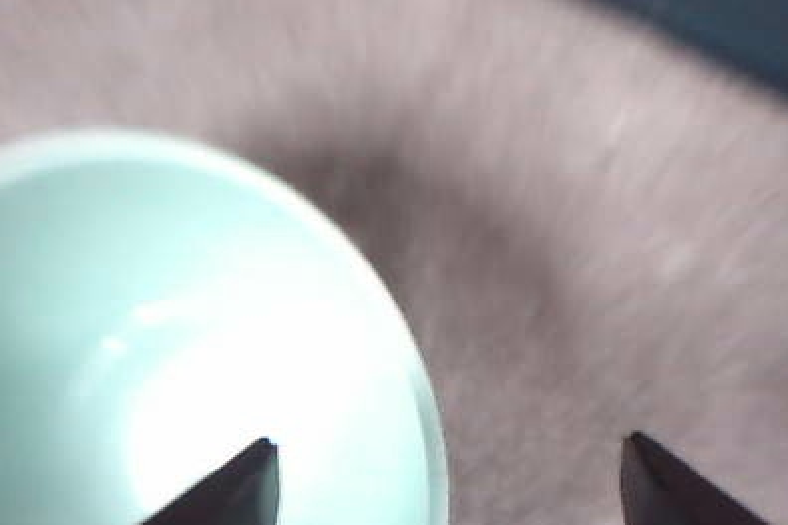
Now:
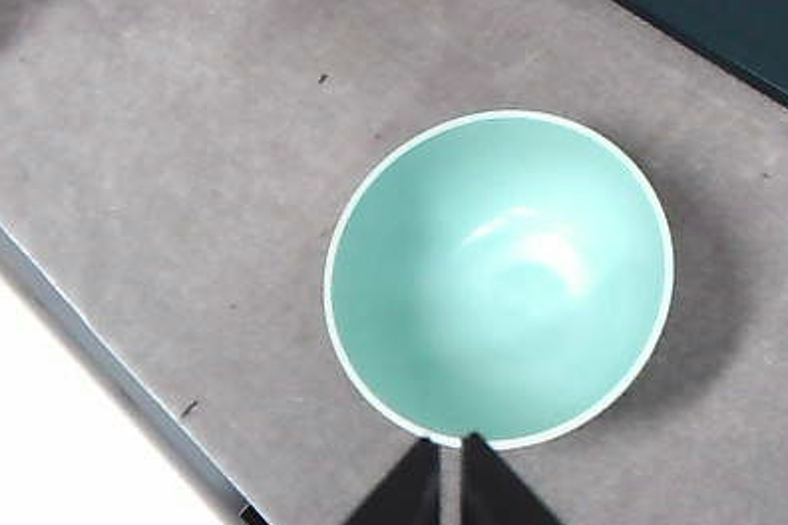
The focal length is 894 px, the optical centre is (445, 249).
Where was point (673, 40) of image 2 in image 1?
out of view
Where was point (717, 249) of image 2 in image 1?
[542, 306]
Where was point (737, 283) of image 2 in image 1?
[583, 366]
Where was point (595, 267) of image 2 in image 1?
[337, 370]
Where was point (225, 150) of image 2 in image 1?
out of view
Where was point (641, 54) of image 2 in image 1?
out of view
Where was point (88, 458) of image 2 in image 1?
out of view
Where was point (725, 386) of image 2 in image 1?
out of view
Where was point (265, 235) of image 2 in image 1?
out of view
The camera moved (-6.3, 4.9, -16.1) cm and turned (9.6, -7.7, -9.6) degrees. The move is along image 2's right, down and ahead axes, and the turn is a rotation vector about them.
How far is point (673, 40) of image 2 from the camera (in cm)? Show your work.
In image 1: out of view, so can't triangulate
Estimated depth ≈ 37.5 cm
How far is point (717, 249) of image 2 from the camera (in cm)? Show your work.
In image 1: (542, 306)
Lens distortion: small
Without the rotation = (542, 306) rotated by (-9.6, 7.7, 9.6) degrees = (646, 489)
Parallax in y = 489 − 249 = 240 px
Pixels from centre = 489 − 249 = 240 px
Depth = (focal length × move down − pixels from centre × move ahead) / parallax = (894 × 4.9 − 240 × (-16.1)) / 240 = (4380.6 − (-3864)) / 240 = 8244.6 / 240 = 34.4 cm
